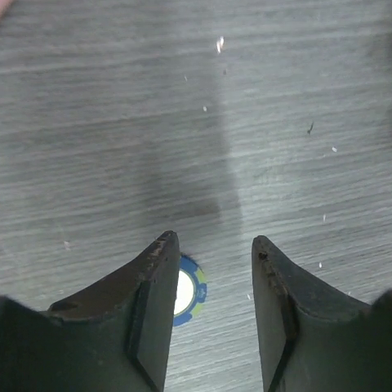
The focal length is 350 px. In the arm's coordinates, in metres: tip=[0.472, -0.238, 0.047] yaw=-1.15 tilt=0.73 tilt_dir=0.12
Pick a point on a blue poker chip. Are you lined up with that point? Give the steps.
Blue poker chip: at (192, 289)
Where the gripper would land if lowered straight down: (202, 226)
Gap right in the image ≈ -0.006 m
Gap up in the image ≈ -0.032 m
Image right, in the arm's axes = (cos(yaw), sin(yaw)) = (cos(-1.15), sin(-1.15)) = (0.408, -0.913)
Image up, in the arm's axes = (-sin(yaw), cos(yaw)) = (0.913, 0.408)
Move = gap right × image right + gap up × image up = -0.006 × (0.408, -0.913) + (-0.032) × (0.913, 0.408) = (-0.032, -0.008) m
Goal = tip + move = (0.472, -0.238) + (-0.032, -0.008) = (0.440, -0.246) m
Length of the move = √((-0.032)² + (-0.008)²) = 0.033 m
Lined up (within 0.02 m)? 0.033 ≥ 0.02, so no
